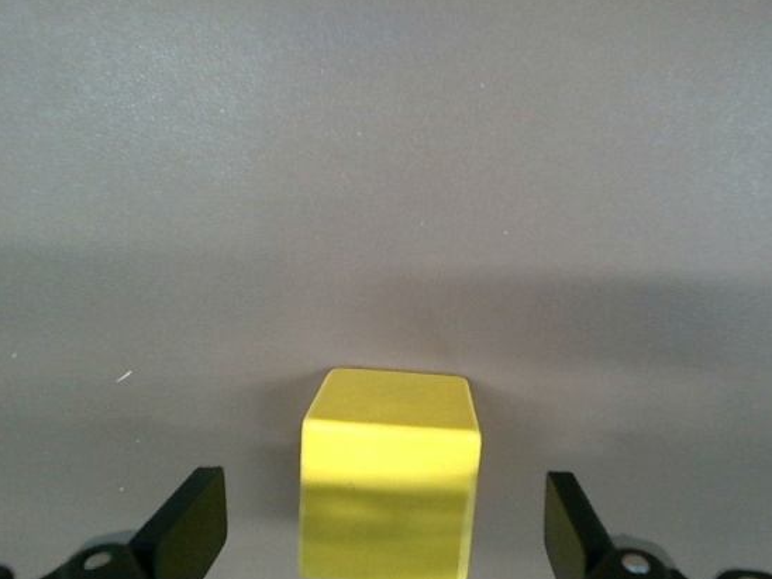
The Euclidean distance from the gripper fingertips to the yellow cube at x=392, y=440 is 2.0 centimeters.
